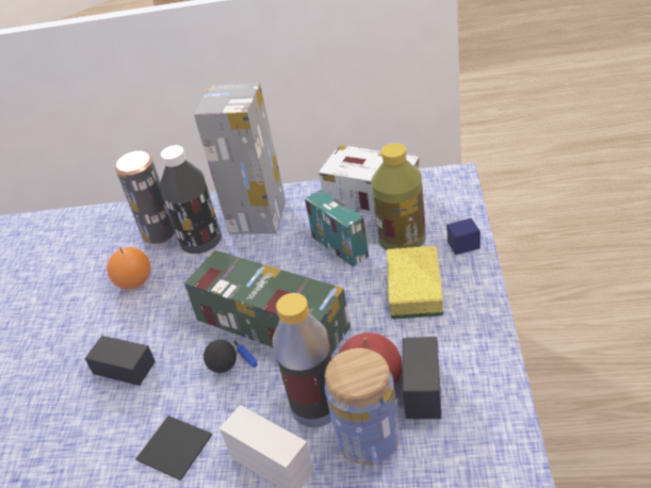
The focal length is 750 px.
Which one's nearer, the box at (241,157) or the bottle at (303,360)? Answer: the bottle
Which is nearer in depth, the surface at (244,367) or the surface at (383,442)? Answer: the surface at (383,442)
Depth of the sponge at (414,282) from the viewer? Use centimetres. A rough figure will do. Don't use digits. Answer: ninety-two centimetres
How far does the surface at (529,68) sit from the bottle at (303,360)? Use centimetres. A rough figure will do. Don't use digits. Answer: one hundred ninety-nine centimetres
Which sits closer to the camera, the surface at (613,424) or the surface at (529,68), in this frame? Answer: the surface at (613,424)
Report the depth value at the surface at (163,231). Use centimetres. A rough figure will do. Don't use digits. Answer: one hundred seven centimetres
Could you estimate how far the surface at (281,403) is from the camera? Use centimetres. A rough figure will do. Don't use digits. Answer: eighty-four centimetres
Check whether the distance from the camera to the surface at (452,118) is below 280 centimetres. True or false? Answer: true
